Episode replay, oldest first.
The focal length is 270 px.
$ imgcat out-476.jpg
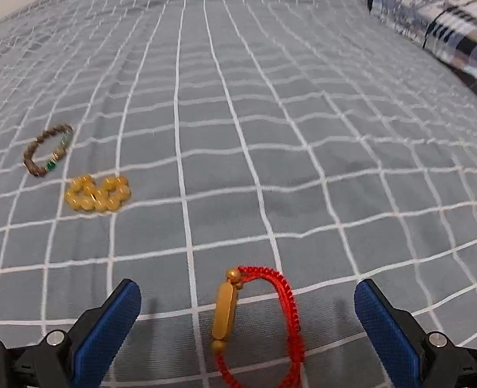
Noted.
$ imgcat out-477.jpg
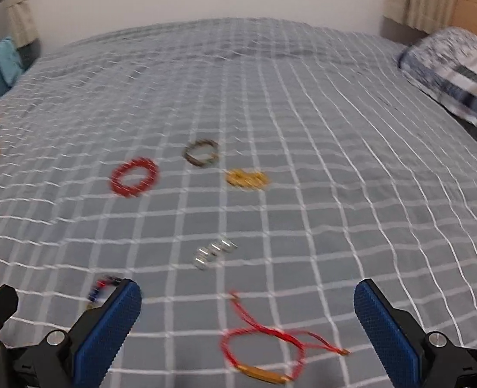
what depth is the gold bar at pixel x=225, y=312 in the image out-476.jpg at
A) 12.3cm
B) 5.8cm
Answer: A) 12.3cm
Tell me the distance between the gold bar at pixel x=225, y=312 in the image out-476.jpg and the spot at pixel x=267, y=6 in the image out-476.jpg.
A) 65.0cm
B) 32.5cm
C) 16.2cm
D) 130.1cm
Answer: A) 65.0cm
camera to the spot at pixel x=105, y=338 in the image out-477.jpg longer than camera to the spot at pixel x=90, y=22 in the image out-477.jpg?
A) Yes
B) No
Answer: B) No
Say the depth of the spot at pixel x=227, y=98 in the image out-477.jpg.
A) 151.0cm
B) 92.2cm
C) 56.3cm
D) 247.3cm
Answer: C) 56.3cm
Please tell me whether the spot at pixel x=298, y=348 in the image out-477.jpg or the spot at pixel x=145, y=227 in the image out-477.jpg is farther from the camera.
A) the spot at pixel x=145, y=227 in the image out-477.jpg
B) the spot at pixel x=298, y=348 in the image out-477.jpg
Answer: A) the spot at pixel x=145, y=227 in the image out-477.jpg
